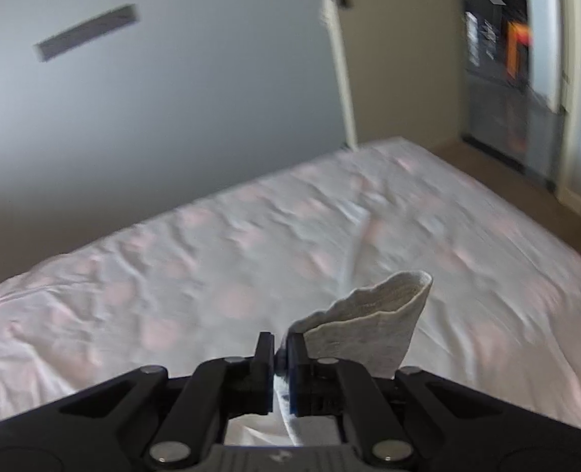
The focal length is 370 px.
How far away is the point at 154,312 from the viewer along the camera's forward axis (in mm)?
652

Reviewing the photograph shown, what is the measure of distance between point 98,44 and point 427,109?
1.569m

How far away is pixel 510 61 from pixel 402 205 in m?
2.869

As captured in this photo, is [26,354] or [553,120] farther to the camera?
[553,120]

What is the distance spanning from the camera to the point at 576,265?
0.538m

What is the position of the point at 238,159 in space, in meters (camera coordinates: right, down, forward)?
(-0.237, -0.348, 1.692)

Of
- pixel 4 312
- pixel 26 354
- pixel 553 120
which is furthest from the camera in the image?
pixel 553 120

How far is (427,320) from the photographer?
20.62 inches

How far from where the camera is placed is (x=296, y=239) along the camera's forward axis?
748 millimetres

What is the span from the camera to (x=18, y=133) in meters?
1.272

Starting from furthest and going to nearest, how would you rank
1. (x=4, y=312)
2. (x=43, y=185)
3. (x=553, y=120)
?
(x=553, y=120) → (x=43, y=185) → (x=4, y=312)

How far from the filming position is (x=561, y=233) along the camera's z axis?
124.4 cm

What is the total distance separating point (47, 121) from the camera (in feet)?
4.290

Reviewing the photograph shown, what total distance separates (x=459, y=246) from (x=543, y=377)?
0.293 meters

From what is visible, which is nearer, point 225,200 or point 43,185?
point 225,200

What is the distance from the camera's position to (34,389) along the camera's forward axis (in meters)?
0.528

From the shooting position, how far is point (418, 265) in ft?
2.042

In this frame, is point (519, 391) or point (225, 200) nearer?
point (519, 391)

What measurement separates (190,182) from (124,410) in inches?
66.63

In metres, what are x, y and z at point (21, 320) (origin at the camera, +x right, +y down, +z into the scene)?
(-0.613, 0.188, 0.686)

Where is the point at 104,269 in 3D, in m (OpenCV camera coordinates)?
(-0.427, 0.075, 0.795)

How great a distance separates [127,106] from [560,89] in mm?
2833

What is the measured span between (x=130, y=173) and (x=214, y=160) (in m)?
0.386
